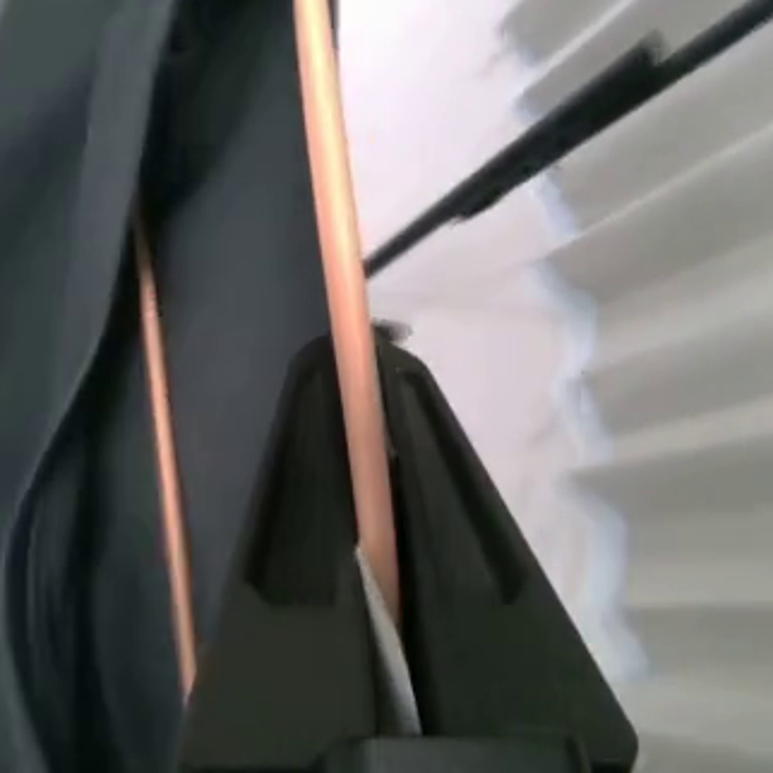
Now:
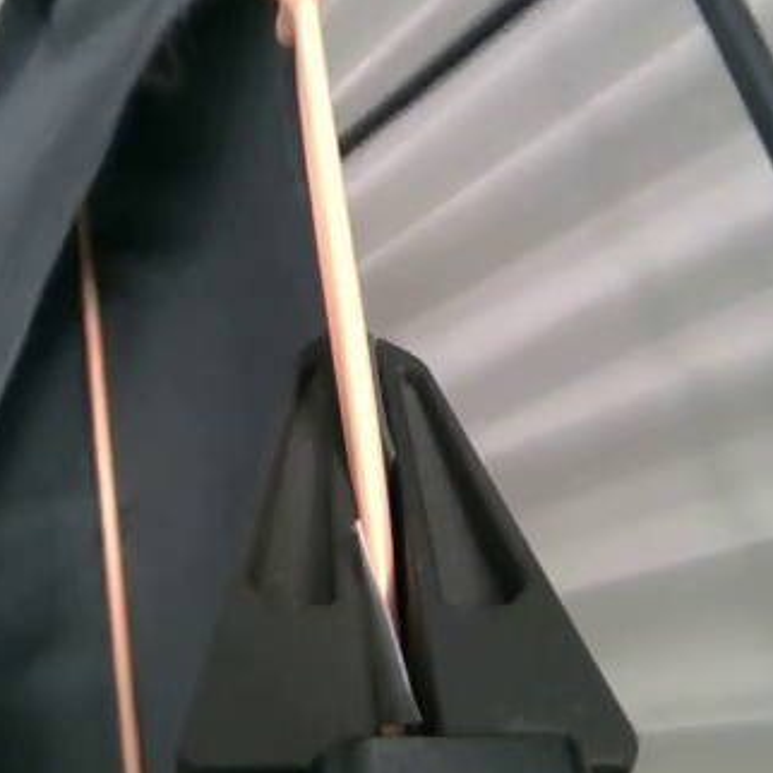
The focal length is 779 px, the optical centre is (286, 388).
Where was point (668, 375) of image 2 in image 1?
out of view
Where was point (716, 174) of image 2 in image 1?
out of view
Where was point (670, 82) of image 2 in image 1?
out of view
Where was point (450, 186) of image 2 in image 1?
out of view
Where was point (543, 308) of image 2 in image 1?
out of view
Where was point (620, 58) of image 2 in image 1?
out of view
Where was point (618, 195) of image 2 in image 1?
out of view
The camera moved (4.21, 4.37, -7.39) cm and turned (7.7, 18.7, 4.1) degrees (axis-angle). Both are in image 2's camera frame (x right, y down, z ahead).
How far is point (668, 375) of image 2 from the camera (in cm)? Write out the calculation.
Match in image 1: out of view, so can't triangulate
Depth: about 106.2 cm
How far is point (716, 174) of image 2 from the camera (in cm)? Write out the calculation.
Match in image 1: out of view, so can't triangulate
Depth: about 102.5 cm
